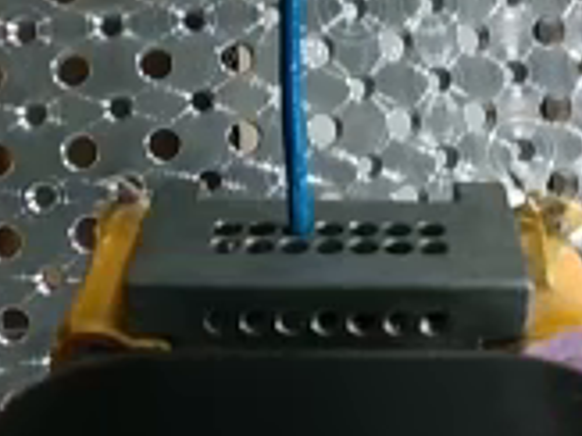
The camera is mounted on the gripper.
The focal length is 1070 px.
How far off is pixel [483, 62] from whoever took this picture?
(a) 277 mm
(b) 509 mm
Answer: (a) 277 mm
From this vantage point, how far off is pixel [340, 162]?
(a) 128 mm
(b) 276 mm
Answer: (b) 276 mm
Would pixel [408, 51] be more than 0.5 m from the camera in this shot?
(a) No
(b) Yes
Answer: (a) No
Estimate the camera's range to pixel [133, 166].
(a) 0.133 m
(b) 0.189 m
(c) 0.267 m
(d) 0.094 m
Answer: (c) 0.267 m
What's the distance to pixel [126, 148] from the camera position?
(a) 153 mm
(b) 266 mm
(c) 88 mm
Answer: (b) 266 mm
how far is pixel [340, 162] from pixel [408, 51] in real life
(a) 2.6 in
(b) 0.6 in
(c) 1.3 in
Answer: (c) 1.3 in
